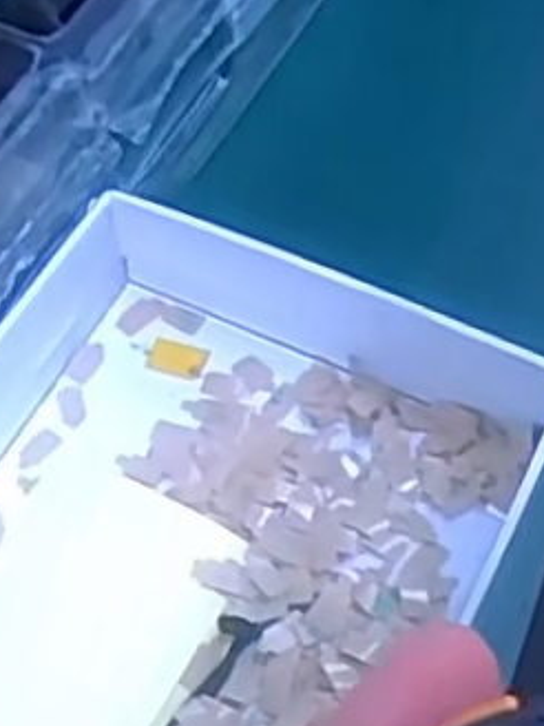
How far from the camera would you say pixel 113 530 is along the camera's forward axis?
0.776 feet

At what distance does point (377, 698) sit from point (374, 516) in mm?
96

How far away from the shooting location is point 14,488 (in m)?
0.246

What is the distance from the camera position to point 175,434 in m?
0.252

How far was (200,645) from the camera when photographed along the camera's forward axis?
224 mm

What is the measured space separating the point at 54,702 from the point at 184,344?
7.9cm

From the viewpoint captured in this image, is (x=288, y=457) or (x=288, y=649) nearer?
(x=288, y=649)

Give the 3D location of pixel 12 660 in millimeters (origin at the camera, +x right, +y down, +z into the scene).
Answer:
(-45, 52, 223)

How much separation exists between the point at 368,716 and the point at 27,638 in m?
0.098

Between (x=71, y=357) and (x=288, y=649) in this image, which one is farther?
(x=71, y=357)

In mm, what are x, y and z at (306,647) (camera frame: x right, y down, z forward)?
(6, 50, 225)

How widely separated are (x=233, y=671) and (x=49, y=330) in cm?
8.2

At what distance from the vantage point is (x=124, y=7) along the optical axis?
0.852 feet

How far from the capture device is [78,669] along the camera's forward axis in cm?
22.2

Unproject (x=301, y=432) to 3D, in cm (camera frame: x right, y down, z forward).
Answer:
(0.6, 1.4, 25.2)

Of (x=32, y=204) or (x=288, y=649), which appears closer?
(x=288, y=649)

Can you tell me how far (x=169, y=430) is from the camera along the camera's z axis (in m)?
0.253

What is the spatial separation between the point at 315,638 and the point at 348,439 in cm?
4.2

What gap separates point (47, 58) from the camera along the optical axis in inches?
9.79

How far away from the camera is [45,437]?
0.828ft
